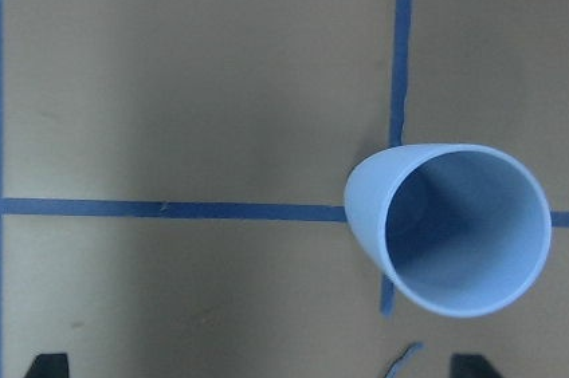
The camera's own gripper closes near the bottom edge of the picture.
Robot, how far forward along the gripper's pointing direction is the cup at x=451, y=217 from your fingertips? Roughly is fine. 20 cm
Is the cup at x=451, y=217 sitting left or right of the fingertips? Right
